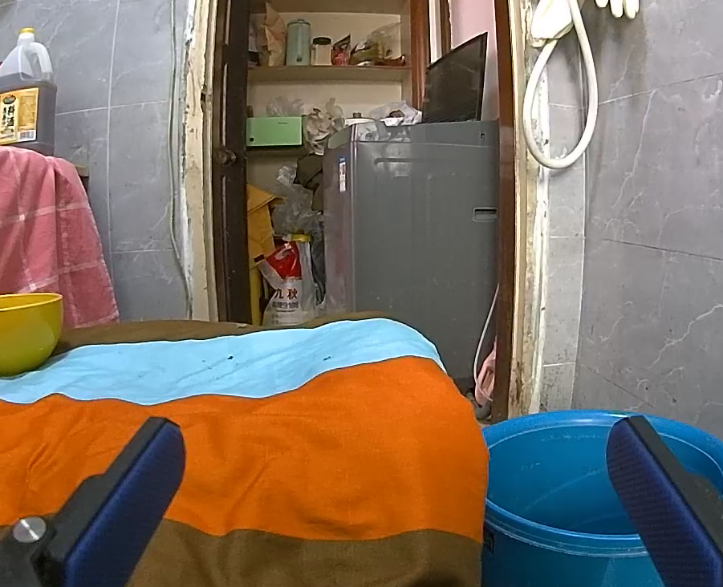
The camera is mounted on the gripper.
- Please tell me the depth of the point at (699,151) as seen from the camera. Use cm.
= 61.9
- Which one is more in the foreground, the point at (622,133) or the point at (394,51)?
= point at (622,133)
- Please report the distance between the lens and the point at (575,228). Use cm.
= 99.2
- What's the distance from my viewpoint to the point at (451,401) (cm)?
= 29.5
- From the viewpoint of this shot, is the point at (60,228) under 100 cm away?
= yes
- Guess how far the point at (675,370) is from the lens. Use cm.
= 71.2
